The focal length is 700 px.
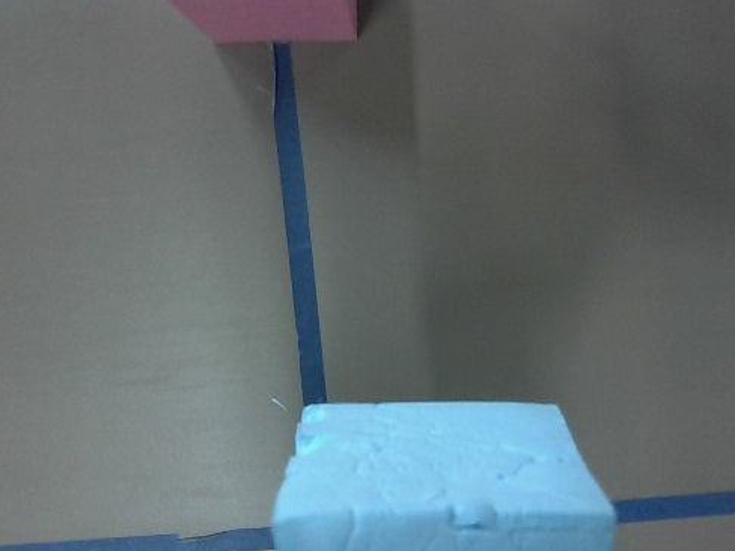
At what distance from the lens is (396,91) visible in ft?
0.93

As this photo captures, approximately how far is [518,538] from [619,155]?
20.3 cm

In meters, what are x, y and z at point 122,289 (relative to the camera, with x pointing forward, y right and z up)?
(0.295, -0.103, -0.006)

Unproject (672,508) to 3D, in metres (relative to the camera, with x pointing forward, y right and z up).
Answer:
(0.287, 0.128, -0.097)

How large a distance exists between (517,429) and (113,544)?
0.753 ft

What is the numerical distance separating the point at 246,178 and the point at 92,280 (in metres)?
0.08

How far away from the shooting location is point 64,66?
0.29 m

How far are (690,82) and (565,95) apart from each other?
49mm

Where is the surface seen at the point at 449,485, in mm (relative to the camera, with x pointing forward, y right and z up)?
(123, 15, -37)

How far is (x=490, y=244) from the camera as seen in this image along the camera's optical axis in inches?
11.25

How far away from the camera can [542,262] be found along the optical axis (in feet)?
0.93

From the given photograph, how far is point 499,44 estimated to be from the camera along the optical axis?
0.28 m

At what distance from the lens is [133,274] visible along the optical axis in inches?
11.60

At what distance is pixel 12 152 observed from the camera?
0.966ft

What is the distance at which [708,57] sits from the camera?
0.28 metres

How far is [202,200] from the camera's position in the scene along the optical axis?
291 mm

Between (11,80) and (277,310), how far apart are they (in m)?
0.14

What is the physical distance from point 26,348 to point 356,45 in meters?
0.19
